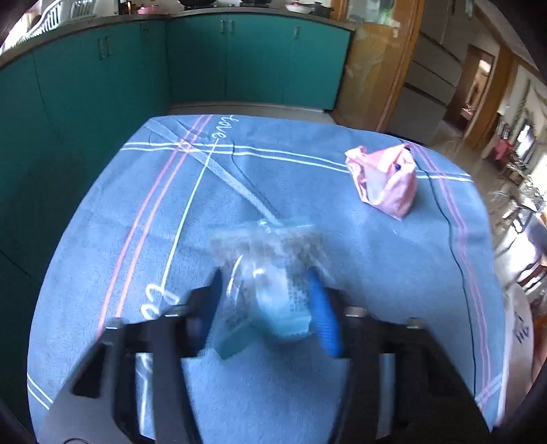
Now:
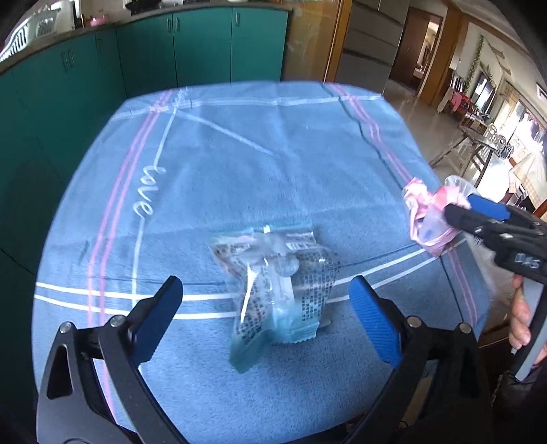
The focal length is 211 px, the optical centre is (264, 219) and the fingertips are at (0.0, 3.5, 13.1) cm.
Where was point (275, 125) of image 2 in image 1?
[354, 223]
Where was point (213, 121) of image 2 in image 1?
[264, 199]
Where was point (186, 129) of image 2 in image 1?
[220, 204]
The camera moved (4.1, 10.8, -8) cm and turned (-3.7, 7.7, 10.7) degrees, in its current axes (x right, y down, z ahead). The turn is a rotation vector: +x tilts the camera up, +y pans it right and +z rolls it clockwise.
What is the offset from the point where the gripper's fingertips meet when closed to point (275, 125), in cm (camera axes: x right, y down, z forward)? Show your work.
In image 1: (354, 223)
Lens distortion: too large to triangulate
Estimated depth ≈ 26.6 cm
Right of the camera ≈ 1.4 cm
Down from the camera ≈ -12.8 cm
Offset = (right, down, depth) - fingertips = (1.4, -12.8, 26.6) - (0.0, 3.5, 13.1) = (1.4, -16.3, 13.5) cm
Between the fingers? no
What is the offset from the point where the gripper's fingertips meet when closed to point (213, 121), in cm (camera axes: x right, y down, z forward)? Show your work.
In image 1: (264, 199)
Lens distortion: too large to triangulate
Estimated depth ≈ 26.3 cm
Right of the camera ≈ -7.0 cm
Down from the camera ≈ -13.5 cm
Offset = (right, down, depth) - fingertips = (-7.0, -13.5, 26.3) - (0.0, 3.5, 13.1) = (-7.0, -17.0, 13.2) cm
Between the fingers? no
